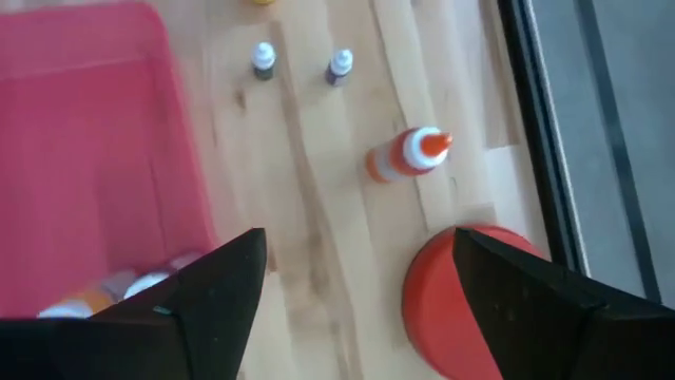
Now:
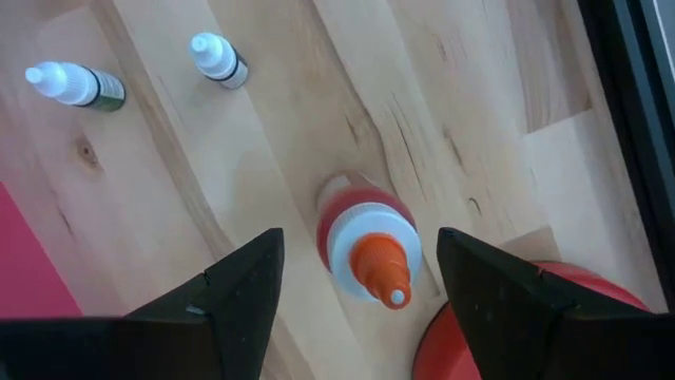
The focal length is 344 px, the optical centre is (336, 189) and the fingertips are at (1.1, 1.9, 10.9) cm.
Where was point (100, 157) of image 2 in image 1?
[248, 105]
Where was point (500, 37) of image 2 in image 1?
[477, 94]
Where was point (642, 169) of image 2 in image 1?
[543, 183]
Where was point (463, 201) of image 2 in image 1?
[447, 178]
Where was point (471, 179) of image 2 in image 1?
[454, 167]
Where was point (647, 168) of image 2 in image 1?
[545, 182]
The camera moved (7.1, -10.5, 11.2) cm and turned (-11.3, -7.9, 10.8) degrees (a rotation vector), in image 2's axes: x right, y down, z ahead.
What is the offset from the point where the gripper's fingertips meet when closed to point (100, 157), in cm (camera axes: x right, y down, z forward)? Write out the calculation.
In image 1: (248, 105)
Lens distortion: small
Corrected for the turn = (248, 105) rotated by (11.3, 7.9, -10.8) degrees = (272, 47)
Parallax in x = 272 - 100 = 172 px
Pixels from centre = 272 - 336 = -64 px
Depth = (focal length · move right - pixels from centre · move ahead) / parallax = (344 · 7.1 - (-64) · 11.2) / 172 = (2442.4 - (-716.8)) / 172 = 3159.2 / 172 = 18.4 cm
Right of the camera ≈ -12.8 cm
Down from the camera ≈ -1.7 cm
From the fingertips = (right, down, depth) - fingertips = (-12.8, -1.7, 18.4) - (1.1, 1.9, 10.9) = (-13.9, -3.6, 7.5) cm
Between the fingers? no
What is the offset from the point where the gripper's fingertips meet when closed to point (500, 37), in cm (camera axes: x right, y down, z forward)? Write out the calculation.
In image 1: (477, 94)
Lens distortion: small
Corrected for the turn = (477, 94) rotated by (11.3, 7.9, -10.8) degrees = (521, -29)
Parallax in y = -29 - 37 = -66 px
Pixels from centre = -29 - 189 = -218 px
Depth = (focal length · move down - pixels from centre · move ahead) / parallax = (344 · (-10.5) - (-218) · 11.2) / (-66) = (-3612 - (-2441.6)) / (-66) = -1170.4 / (-66) = 17.7 cm
Right of the camera ≈ 8.6 cm
Down from the camera ≈ -7.9 cm
From the fingertips = (right, down, depth) - fingertips = (8.6, -7.9, 17.7) - (1.1, 1.9, 10.9) = (7.5, -9.8, 6.8) cm
Between the fingers? no
